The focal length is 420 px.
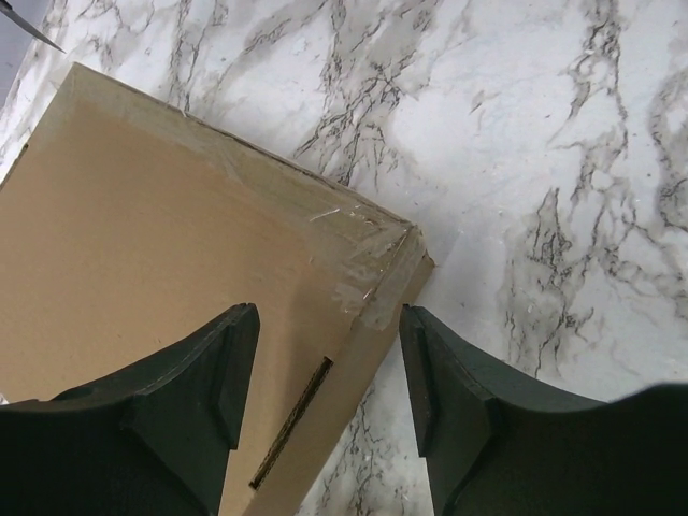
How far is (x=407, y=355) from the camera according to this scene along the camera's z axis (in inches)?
5.58

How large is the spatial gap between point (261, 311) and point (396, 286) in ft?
0.194

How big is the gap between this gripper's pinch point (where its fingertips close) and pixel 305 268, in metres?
0.038

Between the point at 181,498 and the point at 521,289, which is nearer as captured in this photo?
the point at 181,498

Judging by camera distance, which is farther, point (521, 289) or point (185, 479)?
point (521, 289)

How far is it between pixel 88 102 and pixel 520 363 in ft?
0.950

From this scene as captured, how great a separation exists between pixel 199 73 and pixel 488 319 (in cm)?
27.8

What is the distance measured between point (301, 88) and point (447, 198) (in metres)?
0.131

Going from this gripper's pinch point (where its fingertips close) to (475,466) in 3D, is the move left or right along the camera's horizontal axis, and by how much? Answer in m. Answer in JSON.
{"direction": "right", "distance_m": 0.028}

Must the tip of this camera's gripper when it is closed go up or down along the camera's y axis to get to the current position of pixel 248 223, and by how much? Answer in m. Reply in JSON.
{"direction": "up", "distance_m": 0.037}

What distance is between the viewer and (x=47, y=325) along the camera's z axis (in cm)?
22.6

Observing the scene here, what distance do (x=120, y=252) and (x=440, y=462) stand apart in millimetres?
194

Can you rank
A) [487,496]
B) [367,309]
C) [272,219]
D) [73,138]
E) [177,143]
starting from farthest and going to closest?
1. [73,138]
2. [177,143]
3. [272,219]
4. [367,309]
5. [487,496]

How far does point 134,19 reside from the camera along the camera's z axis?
1.210 feet

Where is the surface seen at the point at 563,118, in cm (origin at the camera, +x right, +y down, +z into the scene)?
(11.4, -7.6, 21.9)

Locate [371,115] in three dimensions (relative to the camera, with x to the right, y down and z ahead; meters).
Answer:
(0.015, -0.091, 0.261)

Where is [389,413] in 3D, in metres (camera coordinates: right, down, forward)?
(0.022, 0.077, 0.216)

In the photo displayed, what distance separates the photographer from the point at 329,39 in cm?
28.6

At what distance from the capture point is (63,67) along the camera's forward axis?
39.0 centimetres

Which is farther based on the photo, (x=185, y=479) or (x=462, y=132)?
(x=462, y=132)

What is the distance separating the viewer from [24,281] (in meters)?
0.241

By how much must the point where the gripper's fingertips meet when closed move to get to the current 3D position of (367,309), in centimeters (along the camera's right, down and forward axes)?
(1.4, -0.1, 1.9)

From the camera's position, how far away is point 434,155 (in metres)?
0.240

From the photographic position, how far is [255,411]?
173 mm

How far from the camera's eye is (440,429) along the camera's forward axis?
9.5cm

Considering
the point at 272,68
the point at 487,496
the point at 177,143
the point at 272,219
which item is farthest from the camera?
the point at 272,68

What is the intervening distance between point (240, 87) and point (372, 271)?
207 millimetres
